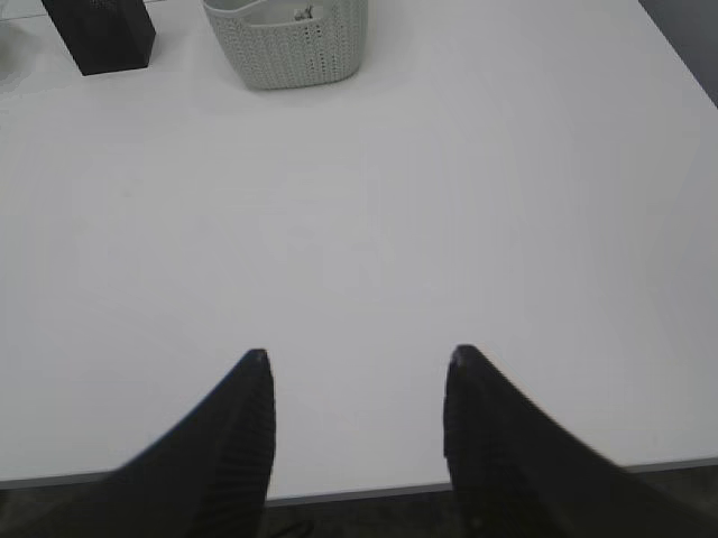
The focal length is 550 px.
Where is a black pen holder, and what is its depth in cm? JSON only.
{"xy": [108, 34], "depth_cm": 56.8}
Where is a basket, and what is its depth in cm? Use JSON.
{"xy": [275, 50], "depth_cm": 50.7}
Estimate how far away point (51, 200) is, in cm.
48.6
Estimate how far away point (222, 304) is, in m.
0.40
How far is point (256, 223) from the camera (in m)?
0.45
